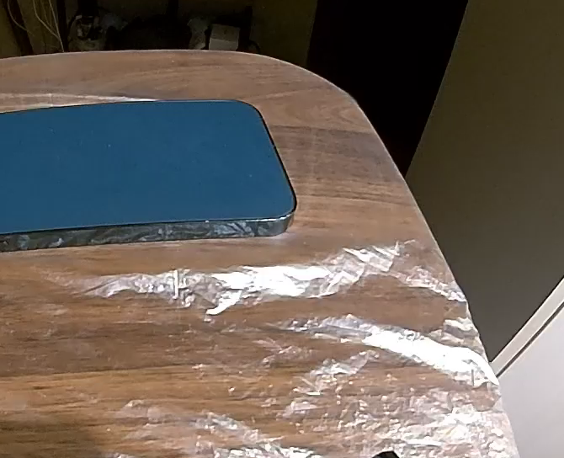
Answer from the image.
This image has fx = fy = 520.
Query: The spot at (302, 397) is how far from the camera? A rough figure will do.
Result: 114 mm
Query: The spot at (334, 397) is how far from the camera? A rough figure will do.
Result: 116 mm
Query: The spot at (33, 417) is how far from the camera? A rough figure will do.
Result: 95 mm
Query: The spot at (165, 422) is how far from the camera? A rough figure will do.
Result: 102 mm
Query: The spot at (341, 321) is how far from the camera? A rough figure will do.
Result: 132 mm
